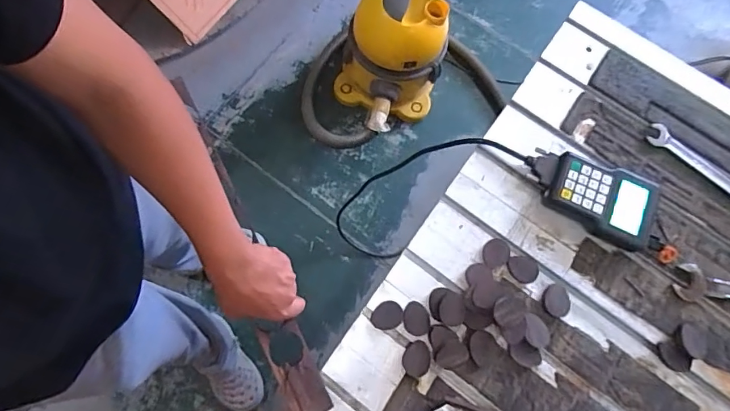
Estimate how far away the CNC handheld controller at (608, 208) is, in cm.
66.5
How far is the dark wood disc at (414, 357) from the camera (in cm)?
59.9
